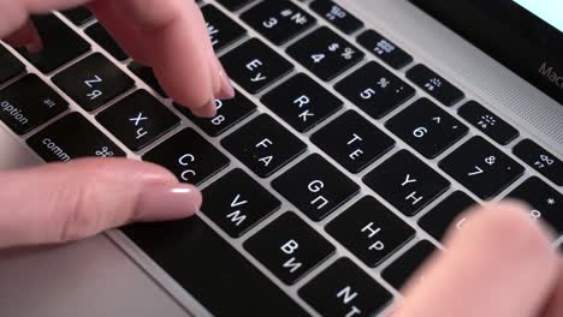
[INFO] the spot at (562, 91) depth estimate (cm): 35.7
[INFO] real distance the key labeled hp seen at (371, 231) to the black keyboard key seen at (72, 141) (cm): 8.7
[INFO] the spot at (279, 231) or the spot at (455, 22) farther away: spot at (455, 22)
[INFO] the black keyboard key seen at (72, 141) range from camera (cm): 34.4
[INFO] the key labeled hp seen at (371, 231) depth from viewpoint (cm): 32.6
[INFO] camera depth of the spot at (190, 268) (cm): 31.9
